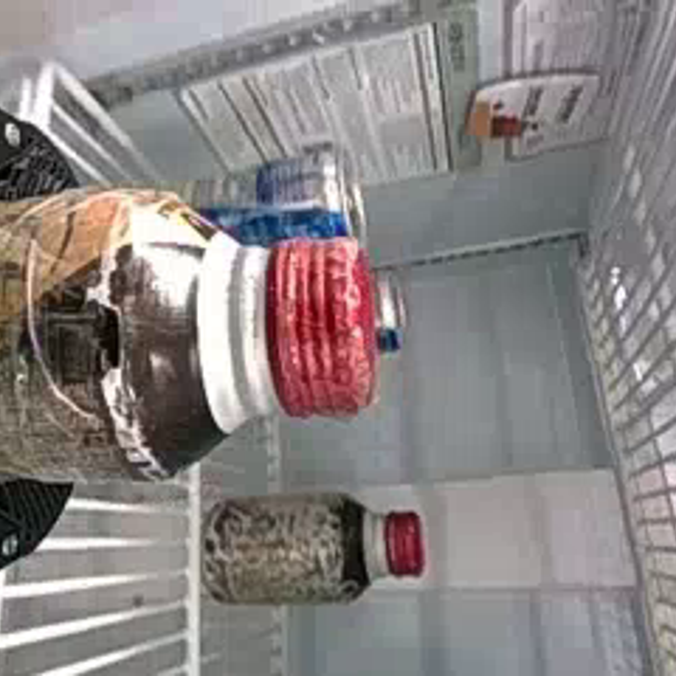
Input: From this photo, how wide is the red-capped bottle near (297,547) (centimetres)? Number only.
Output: 6.0
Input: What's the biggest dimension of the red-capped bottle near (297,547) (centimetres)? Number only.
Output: 12.9
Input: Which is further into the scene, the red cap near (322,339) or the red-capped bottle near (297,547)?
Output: red-capped bottle
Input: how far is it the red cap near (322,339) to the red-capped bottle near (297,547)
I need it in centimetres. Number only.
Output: 26.3
